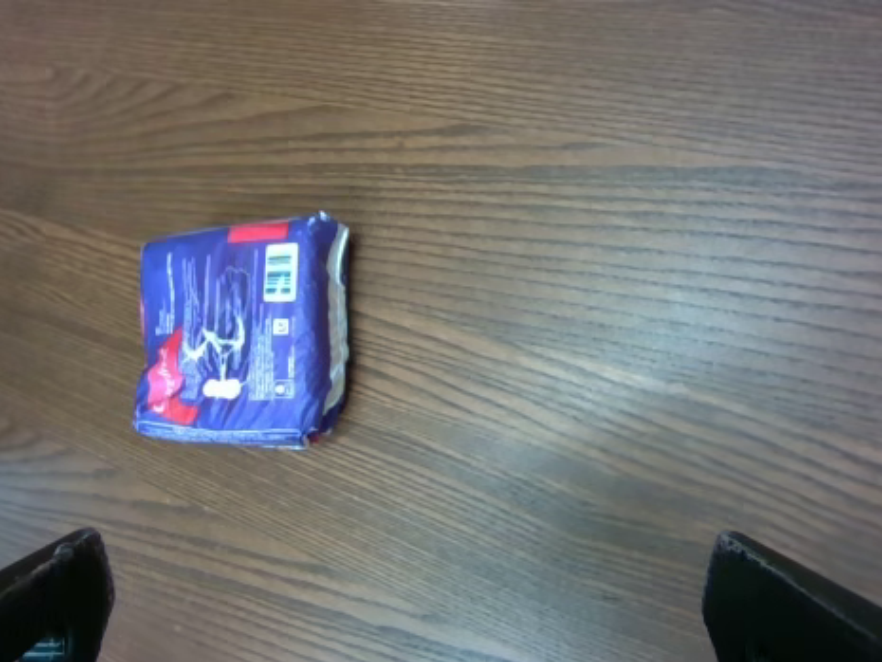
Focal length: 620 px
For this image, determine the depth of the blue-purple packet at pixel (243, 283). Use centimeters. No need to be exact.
About 34 cm.

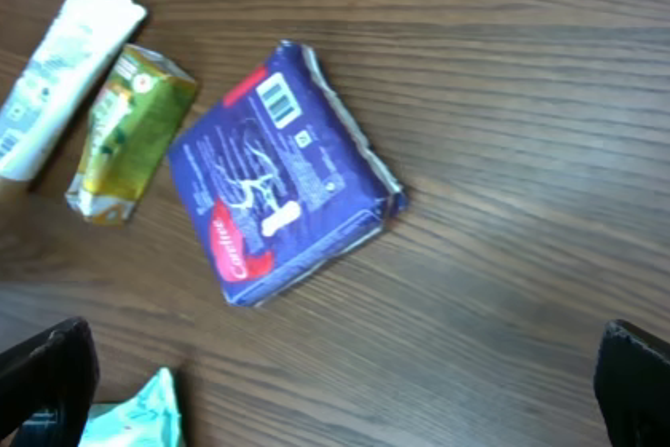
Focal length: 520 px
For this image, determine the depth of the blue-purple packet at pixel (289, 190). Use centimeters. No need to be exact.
About 31 cm.

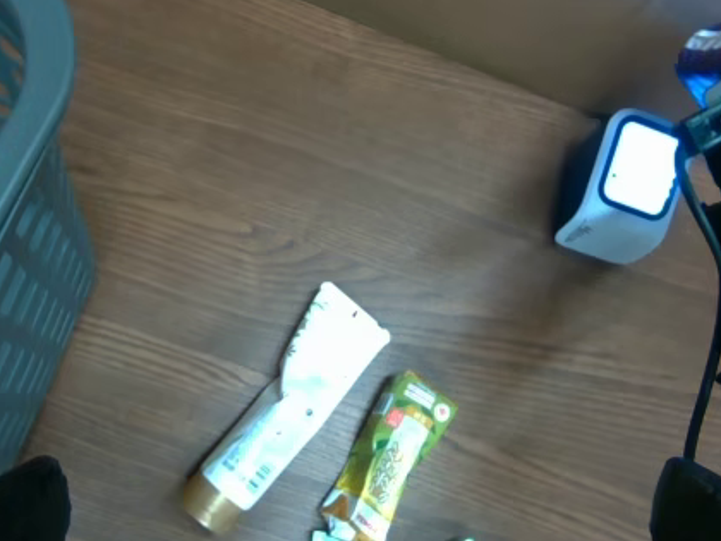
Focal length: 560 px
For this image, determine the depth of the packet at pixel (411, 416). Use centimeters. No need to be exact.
About 44 cm.

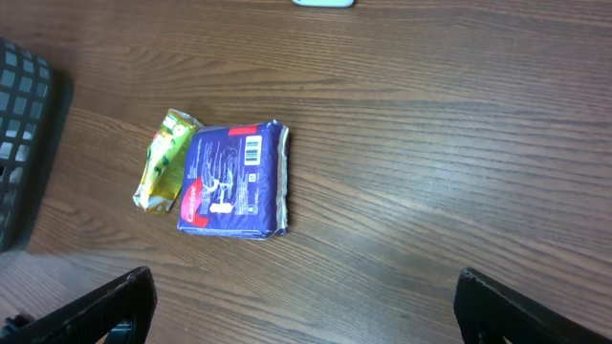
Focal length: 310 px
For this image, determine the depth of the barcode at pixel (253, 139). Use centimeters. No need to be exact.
About 34 cm.

